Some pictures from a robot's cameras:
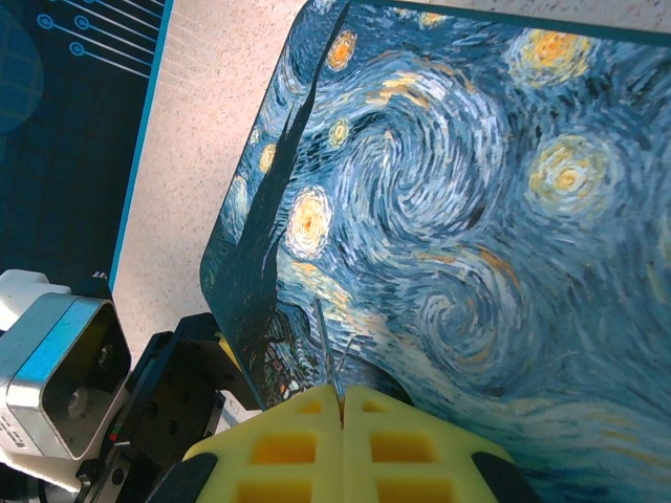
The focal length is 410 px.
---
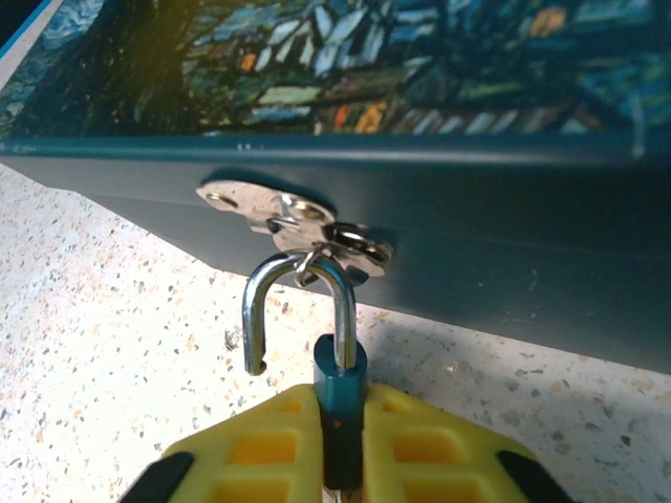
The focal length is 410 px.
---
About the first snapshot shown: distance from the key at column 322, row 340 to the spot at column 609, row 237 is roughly 7.5 cm
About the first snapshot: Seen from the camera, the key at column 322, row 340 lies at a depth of 11.7 cm.
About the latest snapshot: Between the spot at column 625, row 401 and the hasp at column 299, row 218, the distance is 7.5 cm.
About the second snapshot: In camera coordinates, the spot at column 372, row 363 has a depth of 10.8 cm.
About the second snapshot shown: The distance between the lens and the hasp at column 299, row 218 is 6.0 cm.
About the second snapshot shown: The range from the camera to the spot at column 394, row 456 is 6.4 cm.
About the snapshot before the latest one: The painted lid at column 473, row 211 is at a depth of 8.6 cm.
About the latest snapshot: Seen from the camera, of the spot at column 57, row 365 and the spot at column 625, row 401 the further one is the spot at column 57, row 365.
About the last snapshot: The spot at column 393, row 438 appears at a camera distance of 7.0 cm.
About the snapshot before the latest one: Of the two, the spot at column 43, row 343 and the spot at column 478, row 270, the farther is the spot at column 43, row 343.
